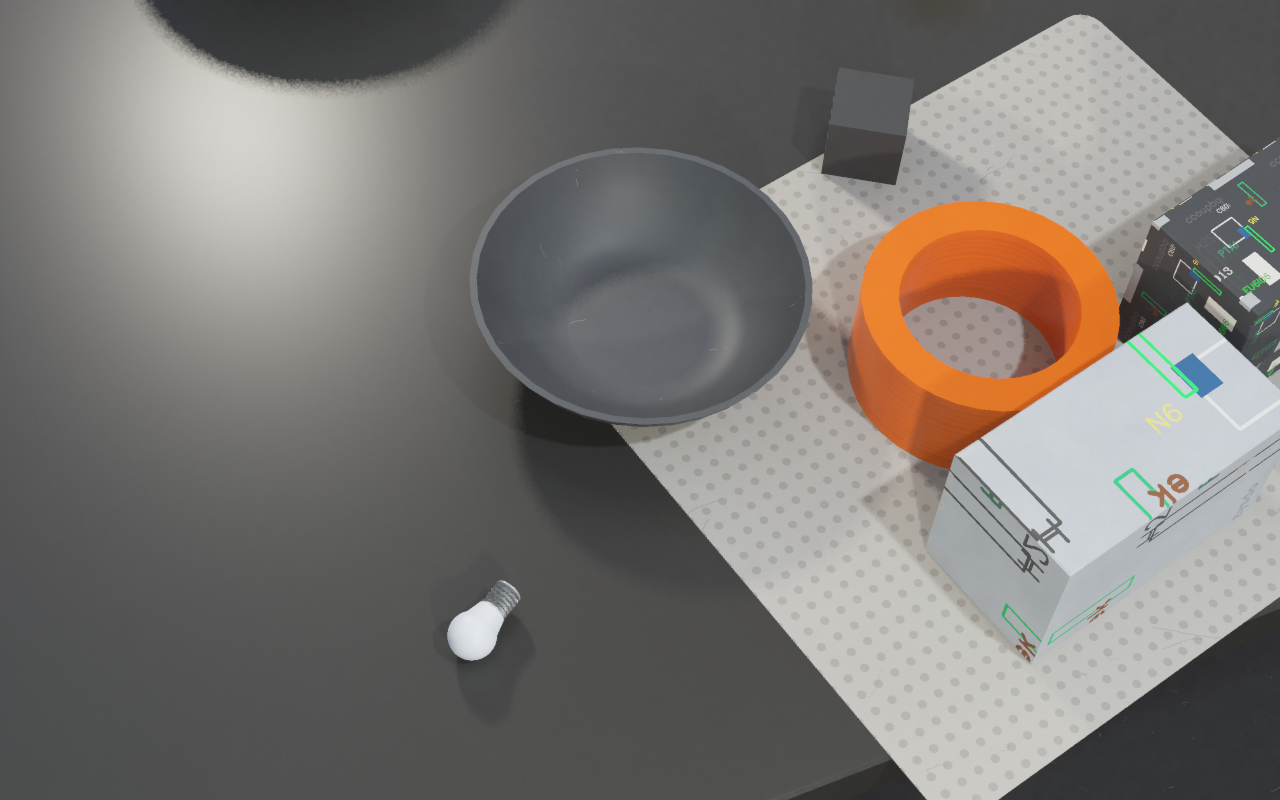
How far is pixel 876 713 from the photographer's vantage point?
0.835m

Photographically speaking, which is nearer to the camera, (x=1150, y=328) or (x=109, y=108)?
(x=1150, y=328)

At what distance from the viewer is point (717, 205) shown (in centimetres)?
93.8

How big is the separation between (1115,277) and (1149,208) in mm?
45

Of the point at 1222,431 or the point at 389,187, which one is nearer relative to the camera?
the point at 1222,431

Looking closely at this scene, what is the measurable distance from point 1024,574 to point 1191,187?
261 millimetres

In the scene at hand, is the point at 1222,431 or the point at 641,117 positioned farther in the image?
the point at 641,117

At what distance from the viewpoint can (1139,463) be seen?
2.675 feet

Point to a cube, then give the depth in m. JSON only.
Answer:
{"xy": [867, 126], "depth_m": 0.954}

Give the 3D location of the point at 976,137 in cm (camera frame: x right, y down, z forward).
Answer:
(15.7, -12.2, 99.9)

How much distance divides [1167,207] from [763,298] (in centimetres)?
20.2

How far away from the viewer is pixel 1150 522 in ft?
2.641

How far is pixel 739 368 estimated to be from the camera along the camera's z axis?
2.974 feet

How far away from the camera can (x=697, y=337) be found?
925 mm

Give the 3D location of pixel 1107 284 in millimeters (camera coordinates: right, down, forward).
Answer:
(195, -48, 895)

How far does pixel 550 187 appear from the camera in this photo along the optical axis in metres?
0.930

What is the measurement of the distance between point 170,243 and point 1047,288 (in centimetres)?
38.4

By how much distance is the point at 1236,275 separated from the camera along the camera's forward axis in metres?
0.860
